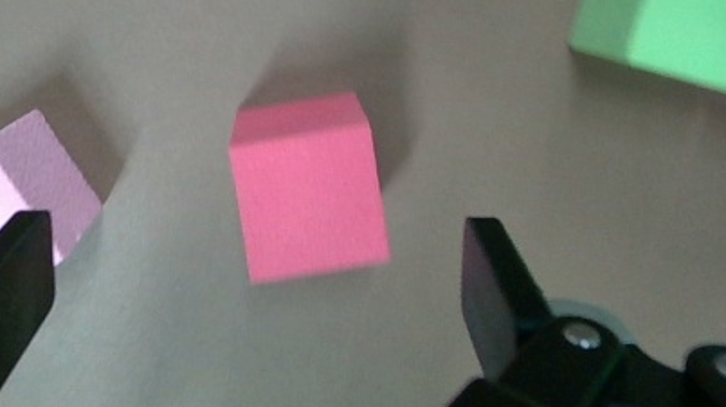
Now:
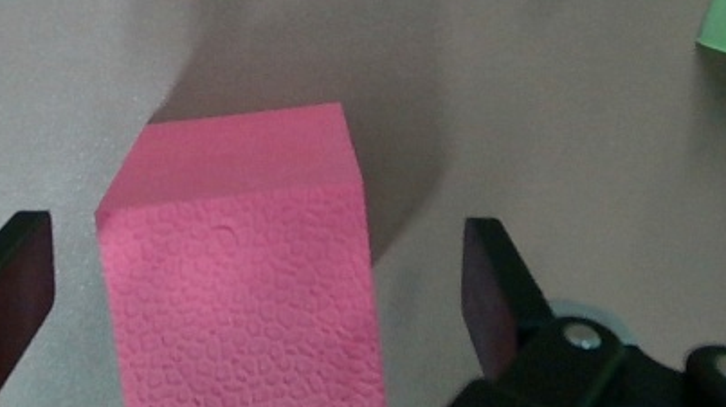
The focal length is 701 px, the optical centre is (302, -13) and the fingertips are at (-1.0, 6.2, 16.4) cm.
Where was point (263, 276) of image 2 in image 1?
[320, 180]
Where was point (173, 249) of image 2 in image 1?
[271, 165]
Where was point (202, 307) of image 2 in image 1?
[287, 196]
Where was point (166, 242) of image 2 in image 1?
[267, 162]
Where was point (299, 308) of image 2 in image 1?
[340, 198]
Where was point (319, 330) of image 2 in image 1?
[351, 209]
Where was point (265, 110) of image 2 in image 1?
[309, 99]
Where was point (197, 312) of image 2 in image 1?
[285, 199]
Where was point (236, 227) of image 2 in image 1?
[304, 154]
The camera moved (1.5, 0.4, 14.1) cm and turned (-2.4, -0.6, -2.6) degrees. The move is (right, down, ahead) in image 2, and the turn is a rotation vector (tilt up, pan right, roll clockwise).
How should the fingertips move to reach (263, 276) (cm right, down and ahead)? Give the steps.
Match in image 1: (320, 180)
Lens distortion: small
Without the rotation = (320, 180) rotated by (2.4, 0.6, 2.6) degrees = (319, 150)
Shift in y = 150 - 276 = -126 px
Pixels from centre = 150 - (-13) = 163 px
Depth = (focal length * move down - pixels from centre * move ahead) / shift = (701 * 0.4 - 163 * 14.1) / (-126) = (280.4 - 2298.3) / (-126) = -2017.9 / (-126) = 16.0 cm
Right of the camera = (x - centre x) * depth / focal length = (263 - 302) * 16.0 / 701 = -0.9 cm
Down from the camera = (y - centre y) * depth / focal length = (276 - (-13)) * 16.0 / 701 = 6.6 cm
Offset = (right, down, depth) - fingertips = (-0.9, 6.6, 16.0) - (-1.0, 6.2, 16.4) = (0.1, 0.4, -0.4) cm
Between the fingers? yes
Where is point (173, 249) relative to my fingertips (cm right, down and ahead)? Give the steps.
Match in image 1: (271, 165)
Lens distortion: small
Without the rotation = (271, 165) rotated by (2.4, 0.6, 2.6) degrees = (271, 133)
Shift in y = 133 - 249 = -116 px
Pixels from centre = 133 - (-13) = 146 px
Depth = (focal length * move down - pixels from centre * move ahead) / shift = (701 * 0.4 - 146 * 14.1) / (-116) = (280.4 - 2058.6) / (-116) = -1778.2 / (-116) = 15.3 cm
Right of the camera = (x - centre x) * depth / focal length = (173 - 302) * 15.3 / 701 = -2.8 cm
Down from the camera = (y - centre y) * depth / focal length = (249 - (-13)) * 15.3 / 701 = 5.7 cm
Offset = (right, down, depth) - fingertips = (-2.8, 5.7, 15.3) - (-1.0, 6.2, 16.4) = (-1.8, -0.5, -1.1) cm
Between the fingers? yes
